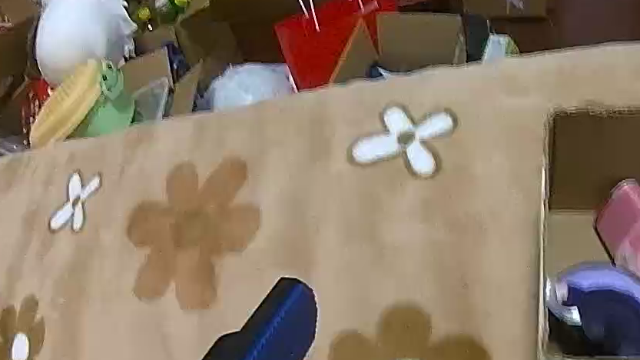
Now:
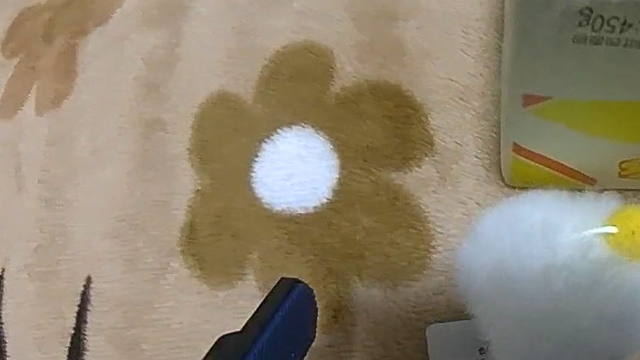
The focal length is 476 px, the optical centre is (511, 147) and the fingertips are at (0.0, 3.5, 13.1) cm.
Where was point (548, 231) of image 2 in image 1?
out of view
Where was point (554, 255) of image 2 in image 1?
out of view
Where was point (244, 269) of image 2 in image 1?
out of view
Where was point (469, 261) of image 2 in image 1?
out of view
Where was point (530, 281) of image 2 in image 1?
out of view
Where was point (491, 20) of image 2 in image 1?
[529, 290]
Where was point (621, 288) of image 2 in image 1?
out of view
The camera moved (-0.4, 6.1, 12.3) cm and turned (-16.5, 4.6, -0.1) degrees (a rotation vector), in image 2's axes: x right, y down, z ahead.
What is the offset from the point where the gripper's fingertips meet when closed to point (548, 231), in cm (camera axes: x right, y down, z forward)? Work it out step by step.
Same point in image 1: out of view, so can't triangulate
Depth ≈ 11.8 cm
Right of the camera = (x - centre x) · depth / focal length = (548 - 511) · 11.8 / 476 = 0.9 cm
Down from the camera = (y - centre y) · depth / focal length = (231 - 147) · 11.8 / 476 = 2.1 cm
From the fingertips = (right, down, depth) - fingertips = (0.9, 2.1, 11.8) - (0.0, 3.5, 13.1) = (0.9, -1.4, -1.3) cm
If I closed now, would that point be between the fingertips? maybe
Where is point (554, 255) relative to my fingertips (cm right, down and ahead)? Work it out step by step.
Same point in image 1: out of view, so can't triangulate
Depth ≈ 11.4 cm
Right of the camera = (x - centre x) · depth / focal length = (554 - 511) · 11.4 / 476 = 1.0 cm
Down from the camera = (y - centre y) · depth / focal length = (255 - 147) · 11.4 / 476 = 2.6 cm
From the fingertips = (right, down, depth) - fingertips = (1.0, 2.6, 11.4) - (0.0, 3.5, 13.1) = (1.0, -0.9, -1.7) cm
If I closed now, would that point be between the fingertips? maybe
